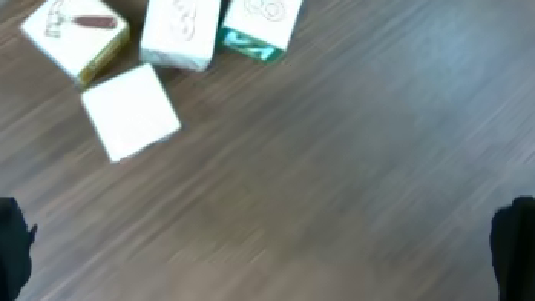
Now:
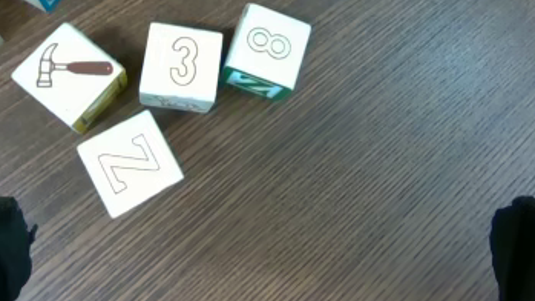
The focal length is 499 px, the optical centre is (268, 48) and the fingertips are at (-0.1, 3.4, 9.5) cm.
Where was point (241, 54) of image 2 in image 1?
[238, 15]
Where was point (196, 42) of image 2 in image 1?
[196, 2]
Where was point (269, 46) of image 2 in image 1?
[264, 9]
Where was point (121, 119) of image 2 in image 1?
[124, 70]
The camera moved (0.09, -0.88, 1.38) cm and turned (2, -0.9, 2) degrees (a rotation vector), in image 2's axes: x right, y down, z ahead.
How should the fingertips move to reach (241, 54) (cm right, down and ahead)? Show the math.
Match in image 1: (238, 15)
Lens distortion: small
With the camera's turn undone = (238, 15) rotated by (-2, 0.9, -2) degrees = (245, 33)
Shift in y = 33 − 54 = -21 px
Pixels from centre = 33 − 48 = -15 px
Depth = (focal length × move down − pixels from centre × move ahead) ÷ shift = (499 × (-0.88) − (-15) × 1.38) ÷ (-21) = (-439.12 − (-20.7)) ÷ (-21) = -418.42 ÷ (-21) = 19.9 cm
Right of the camera = (x − centre x) × depth ÷ focal length = (241 − 268) × 19.9 ÷ 499 = -1.1 cm
Down from the camera = (y − centre y) × depth ÷ focal length = (54 − 48) × 19.9 ÷ 499 = 0.2 cm
From the fingertips = (right, down, depth) − fingertips = (-1.1, 0.2, 19.9) − (-0.1, 3.4, 9.5) = (-1.0, -3.2, 10.4) cm
Would the fingertips close on that exact spot? no
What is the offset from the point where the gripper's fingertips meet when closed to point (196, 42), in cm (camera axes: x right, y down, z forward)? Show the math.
Match in image 1: (196, 2)
Lens distortion: small
With the camera's turn undone = (196, 2) rotated by (-2, 0.9, -2) degrees = (203, 22)
Shift in y = 22 − 42 = -20 px
Pixels from centre = 22 − 48 = -26 px
Depth = (focal length × move down − pixels from centre × move ahead) ÷ shift = (499 × (-0.88) − (-26) × 1.38) ÷ (-20) = (-439.12 − (-35.88)) ÷ (-20) = -403.24 ÷ (-20) = 20.2 cm
Right of the camera = (x − centre x) × depth ÷ focal length = (196 − 268) × 20.2 ÷ 499 = -2.9 cm
Down from the camera = (y − centre y) × depth ÷ focal length = (42 − 48) × 20.2 ÷ 499 = -0.2 cm
From the fingertips = (right, down, depth) − fingertips = (-2.9, -0.2, 20.2) − (-0.1, 3.4, 9.5) = (-2.8, -3.6, 10.7) cm
Would the fingertips close on that exact spot? no
